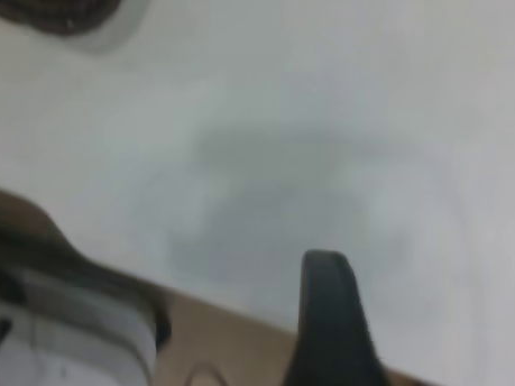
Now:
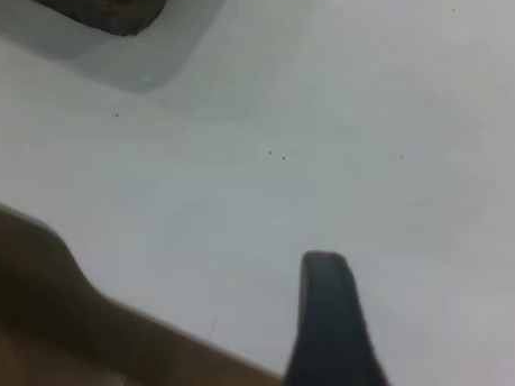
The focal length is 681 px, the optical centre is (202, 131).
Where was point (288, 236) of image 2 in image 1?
[246, 196]
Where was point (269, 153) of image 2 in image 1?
[228, 115]
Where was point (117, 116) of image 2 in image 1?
[77, 84]
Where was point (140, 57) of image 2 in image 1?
hidden
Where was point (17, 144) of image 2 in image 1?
out of view
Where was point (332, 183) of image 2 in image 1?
[287, 143]
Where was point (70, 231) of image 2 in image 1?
[45, 203]
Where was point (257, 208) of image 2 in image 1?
[217, 171]
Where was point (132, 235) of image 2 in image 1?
[103, 203]
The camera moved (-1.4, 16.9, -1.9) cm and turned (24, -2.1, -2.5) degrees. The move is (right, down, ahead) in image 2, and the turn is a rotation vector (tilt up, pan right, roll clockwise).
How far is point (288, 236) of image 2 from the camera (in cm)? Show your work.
Match in image 1: (246, 196)
Lens distortion: small
Corrected for the turn = (246, 196) rotated by (-24, 2.1, 2.5) degrees = (269, 519)
Shift in y = 519 - 236 = 283 px
Pixels from centre = 519 - 131 = 388 px
Depth = (focal length * move down - pixels from centre * move ahead) / shift = (681 * 16.9 - 388 * (-1.9)) / 283 = (11508.9 - (-737.2)) / 283 = 12246.1 / 283 = 43.3 cm
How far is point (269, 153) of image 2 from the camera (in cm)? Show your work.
Match in image 1: (228, 115)
Lens distortion: small
Corrected for the turn = (228, 115) rotated by (-24, 2.1, 2.5) degrees = (251, 417)
Shift in y = 417 - 153 = 264 px
Pixels from centre = 417 - 131 = 286 px
Depth = (focal length * move down - pixels from centre * move ahead) / shift = (681 * 16.9 - 286 * (-1.9)) / 264 = (11508.9 - (-543.4)) / 264 = 12052.3 / 264 = 45.7 cm
